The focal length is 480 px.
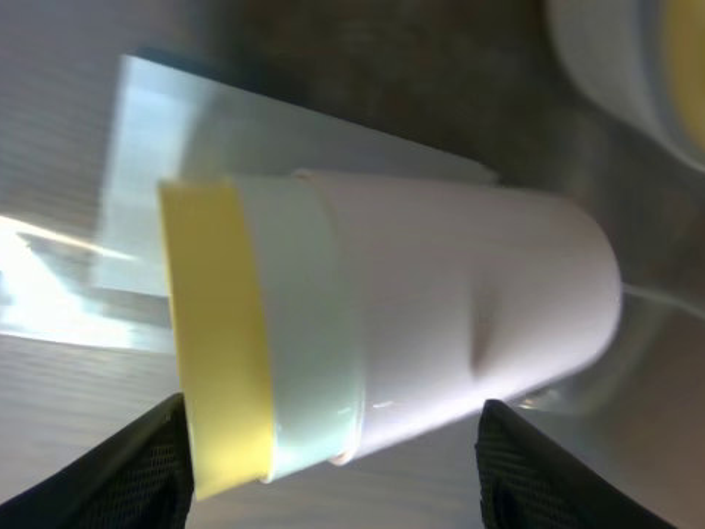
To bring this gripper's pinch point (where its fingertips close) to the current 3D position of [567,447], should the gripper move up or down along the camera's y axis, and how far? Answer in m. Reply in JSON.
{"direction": "down", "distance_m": 0.066}

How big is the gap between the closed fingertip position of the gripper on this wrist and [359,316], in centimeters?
2.5

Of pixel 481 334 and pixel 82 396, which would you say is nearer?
pixel 481 334

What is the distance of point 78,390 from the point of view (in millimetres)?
170

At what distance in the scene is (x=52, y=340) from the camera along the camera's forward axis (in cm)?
15.9

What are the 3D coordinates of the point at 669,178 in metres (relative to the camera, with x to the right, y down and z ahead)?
(0.132, -0.036, 0.203)

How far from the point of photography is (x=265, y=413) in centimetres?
9.0

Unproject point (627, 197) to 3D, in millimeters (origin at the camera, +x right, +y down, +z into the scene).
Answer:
(114, -28, 201)

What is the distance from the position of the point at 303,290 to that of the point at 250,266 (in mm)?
11

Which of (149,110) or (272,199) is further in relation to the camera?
(149,110)

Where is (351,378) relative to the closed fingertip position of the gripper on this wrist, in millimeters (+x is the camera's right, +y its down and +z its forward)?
(4, -11, 3)

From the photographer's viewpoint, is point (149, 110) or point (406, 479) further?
point (406, 479)

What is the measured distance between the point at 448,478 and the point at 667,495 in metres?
0.173

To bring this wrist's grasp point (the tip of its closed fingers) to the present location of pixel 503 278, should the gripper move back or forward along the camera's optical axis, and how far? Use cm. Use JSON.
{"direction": "forward", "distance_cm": 2.4}

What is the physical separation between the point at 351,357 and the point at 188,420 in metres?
0.033

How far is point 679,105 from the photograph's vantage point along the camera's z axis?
112 millimetres

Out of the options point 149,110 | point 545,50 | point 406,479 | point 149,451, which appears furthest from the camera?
point 406,479

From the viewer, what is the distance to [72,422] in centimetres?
17.5

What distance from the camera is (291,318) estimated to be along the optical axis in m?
0.091

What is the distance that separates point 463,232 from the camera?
4.71 inches

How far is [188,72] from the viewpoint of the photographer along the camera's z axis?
0.447 ft

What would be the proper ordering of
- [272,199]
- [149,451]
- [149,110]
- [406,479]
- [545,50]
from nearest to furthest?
[149,451], [272,199], [149,110], [545,50], [406,479]

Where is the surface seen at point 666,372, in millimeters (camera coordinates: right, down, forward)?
(167, 58, 259)

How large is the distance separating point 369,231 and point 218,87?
2.84 inches

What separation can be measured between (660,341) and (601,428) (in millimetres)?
57

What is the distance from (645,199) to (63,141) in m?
0.219

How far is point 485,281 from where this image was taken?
11.6 centimetres
